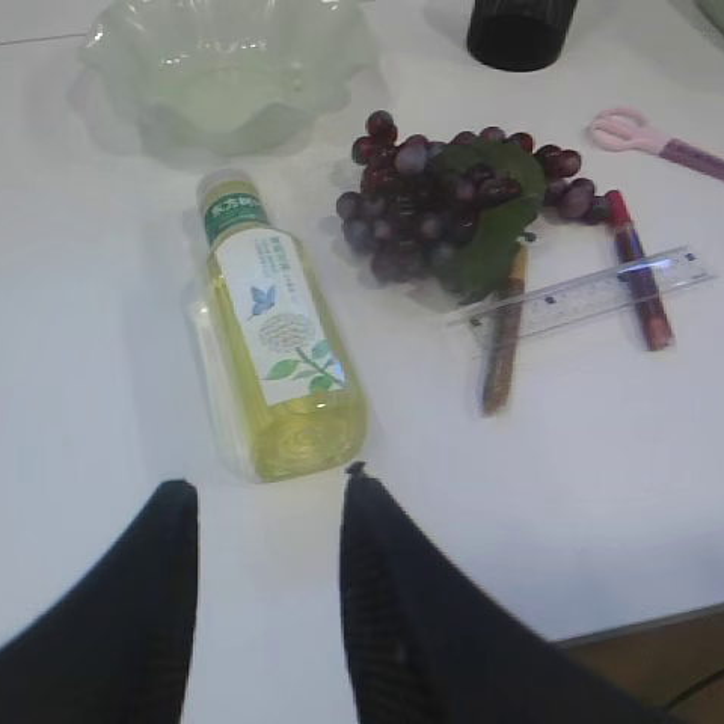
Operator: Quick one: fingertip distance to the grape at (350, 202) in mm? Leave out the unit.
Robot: 379
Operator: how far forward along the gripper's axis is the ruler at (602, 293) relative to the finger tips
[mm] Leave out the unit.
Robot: 345
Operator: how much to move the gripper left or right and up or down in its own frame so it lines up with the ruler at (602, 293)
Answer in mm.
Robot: right 212 / down 69
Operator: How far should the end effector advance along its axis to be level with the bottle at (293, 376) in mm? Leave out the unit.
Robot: 225
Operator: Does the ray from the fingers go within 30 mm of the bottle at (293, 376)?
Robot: no
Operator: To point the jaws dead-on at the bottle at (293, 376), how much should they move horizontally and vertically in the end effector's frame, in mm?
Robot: right 15 / down 73
